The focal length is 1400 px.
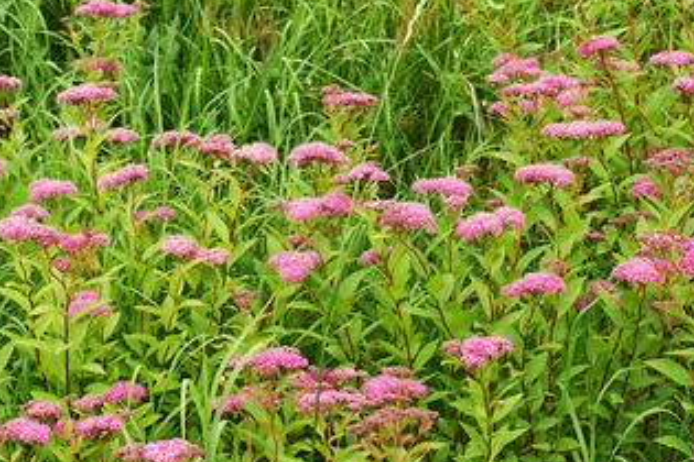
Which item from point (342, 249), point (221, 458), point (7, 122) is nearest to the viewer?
point (221, 458)

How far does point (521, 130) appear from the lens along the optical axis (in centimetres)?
343

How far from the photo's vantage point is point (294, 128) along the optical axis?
13.8 feet

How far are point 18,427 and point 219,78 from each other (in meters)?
2.14

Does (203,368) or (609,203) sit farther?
(609,203)

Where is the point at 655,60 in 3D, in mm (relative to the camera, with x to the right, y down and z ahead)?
(728, -402, 3340)

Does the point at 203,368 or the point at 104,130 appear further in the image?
the point at 104,130

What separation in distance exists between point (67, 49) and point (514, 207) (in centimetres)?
206

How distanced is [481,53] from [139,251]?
158 cm

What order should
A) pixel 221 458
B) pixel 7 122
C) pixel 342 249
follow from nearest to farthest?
pixel 221 458 → pixel 342 249 → pixel 7 122

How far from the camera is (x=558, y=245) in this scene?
9.87ft

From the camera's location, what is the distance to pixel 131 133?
328 centimetres

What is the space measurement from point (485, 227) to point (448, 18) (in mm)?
1869

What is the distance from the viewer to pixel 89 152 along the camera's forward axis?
3244mm

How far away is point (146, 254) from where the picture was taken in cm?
309

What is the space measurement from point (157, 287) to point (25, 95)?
1412 mm

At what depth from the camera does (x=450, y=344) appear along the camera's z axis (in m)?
2.56

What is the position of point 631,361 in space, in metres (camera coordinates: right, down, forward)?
(0.61, 0.28, 3.00)

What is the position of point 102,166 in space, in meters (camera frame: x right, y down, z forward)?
(-0.59, -0.16, 3.40)

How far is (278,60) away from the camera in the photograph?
14.2 ft

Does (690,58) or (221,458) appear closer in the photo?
(221,458)

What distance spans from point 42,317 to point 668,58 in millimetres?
1589

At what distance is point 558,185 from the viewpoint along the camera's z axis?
303 cm
